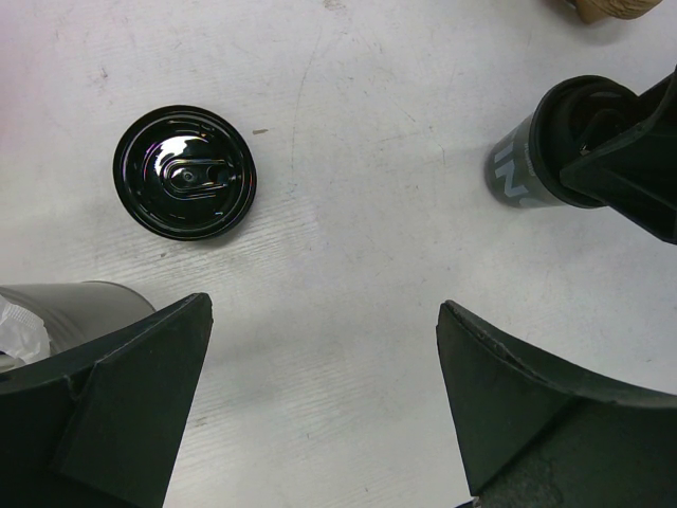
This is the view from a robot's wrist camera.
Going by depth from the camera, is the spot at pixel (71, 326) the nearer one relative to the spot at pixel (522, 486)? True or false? false
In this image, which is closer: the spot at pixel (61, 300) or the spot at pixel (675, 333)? the spot at pixel (61, 300)
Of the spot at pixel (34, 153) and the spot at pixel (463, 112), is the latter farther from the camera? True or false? true
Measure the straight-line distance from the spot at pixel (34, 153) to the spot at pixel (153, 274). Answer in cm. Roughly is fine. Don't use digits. twelve centimetres
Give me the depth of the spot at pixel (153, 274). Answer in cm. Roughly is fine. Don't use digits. thirty-one centimetres
